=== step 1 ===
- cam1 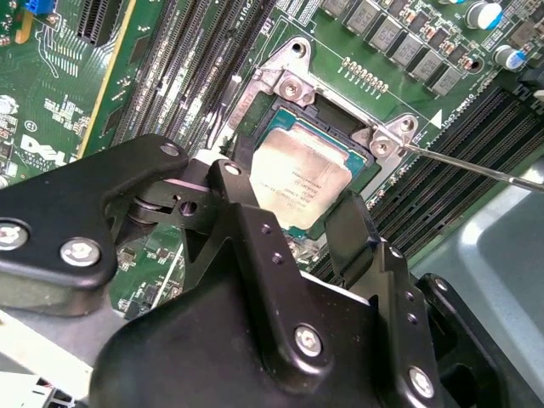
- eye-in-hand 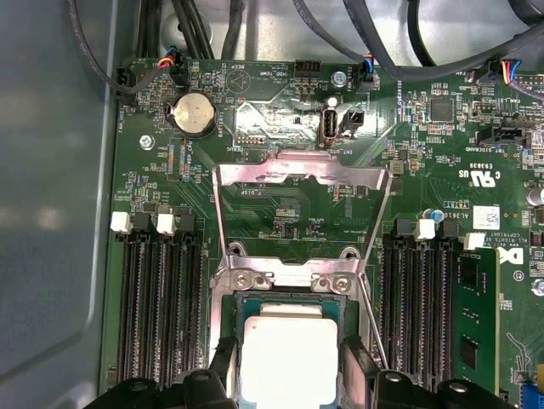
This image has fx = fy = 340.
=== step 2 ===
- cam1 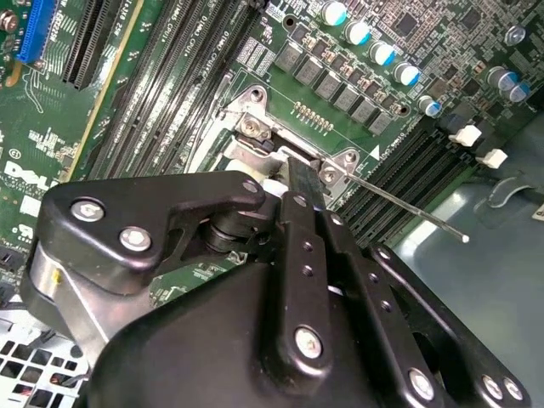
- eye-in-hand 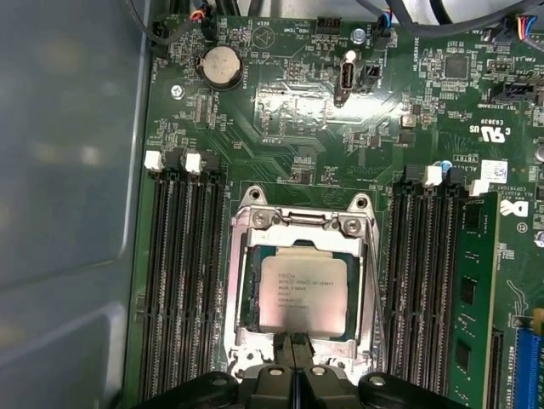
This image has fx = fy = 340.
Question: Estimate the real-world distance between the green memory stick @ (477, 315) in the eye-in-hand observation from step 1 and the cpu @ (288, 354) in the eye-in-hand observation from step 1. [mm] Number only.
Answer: 82

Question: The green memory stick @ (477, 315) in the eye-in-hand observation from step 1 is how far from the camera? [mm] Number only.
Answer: 140

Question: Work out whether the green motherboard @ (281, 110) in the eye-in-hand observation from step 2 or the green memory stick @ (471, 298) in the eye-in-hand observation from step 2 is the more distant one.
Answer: green motherboard

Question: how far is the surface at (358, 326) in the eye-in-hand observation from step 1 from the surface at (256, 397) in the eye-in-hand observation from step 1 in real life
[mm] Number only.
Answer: 57

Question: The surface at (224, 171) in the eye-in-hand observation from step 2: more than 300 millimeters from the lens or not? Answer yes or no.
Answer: No

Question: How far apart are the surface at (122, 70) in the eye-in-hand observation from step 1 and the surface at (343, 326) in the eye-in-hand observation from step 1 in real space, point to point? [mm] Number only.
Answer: 161

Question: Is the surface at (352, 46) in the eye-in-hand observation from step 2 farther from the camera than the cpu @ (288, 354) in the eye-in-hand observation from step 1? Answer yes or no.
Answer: Yes

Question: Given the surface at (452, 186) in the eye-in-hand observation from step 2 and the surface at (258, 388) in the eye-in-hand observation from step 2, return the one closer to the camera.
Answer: surface at (258, 388) in the eye-in-hand observation from step 2

